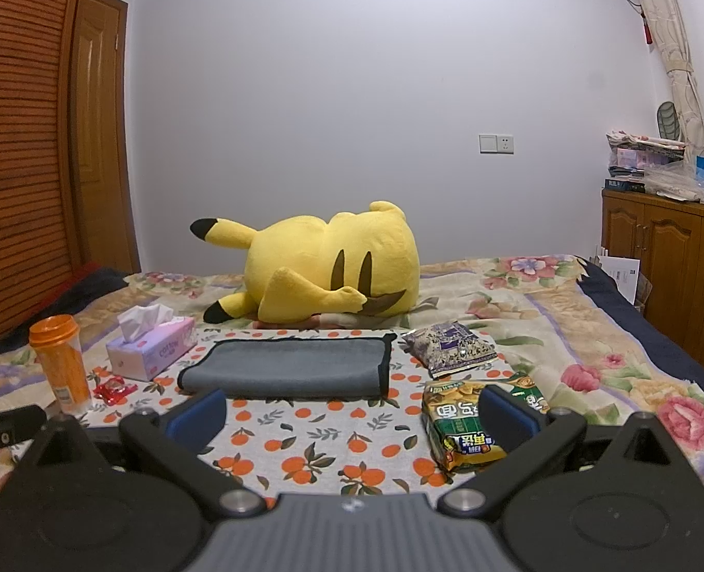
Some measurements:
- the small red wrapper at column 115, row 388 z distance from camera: 1.6 feet
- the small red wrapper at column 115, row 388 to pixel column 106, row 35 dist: 6.9 feet
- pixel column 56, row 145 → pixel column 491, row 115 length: 5.8 feet
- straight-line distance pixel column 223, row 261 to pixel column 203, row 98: 2.9 feet
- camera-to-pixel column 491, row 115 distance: 5.3 feet
